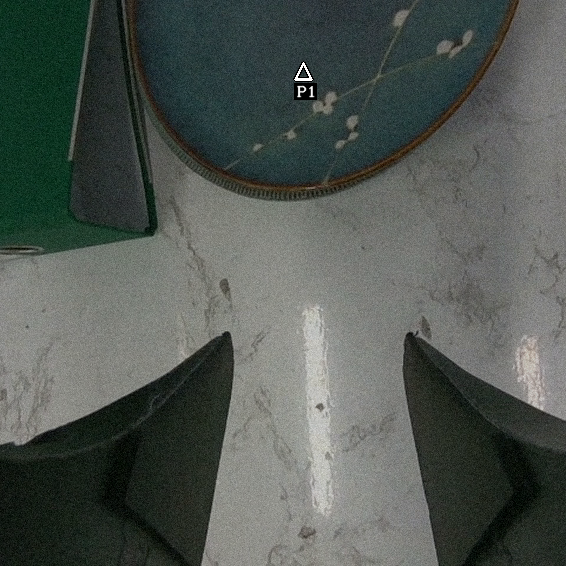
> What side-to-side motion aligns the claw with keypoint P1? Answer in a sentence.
The lateral shift required before the jaws line up with keypoint P1 is 0.008 metres left.
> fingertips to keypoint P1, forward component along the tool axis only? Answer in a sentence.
To be level with keypoint P1, the gripper must still advance 0.175 metres.
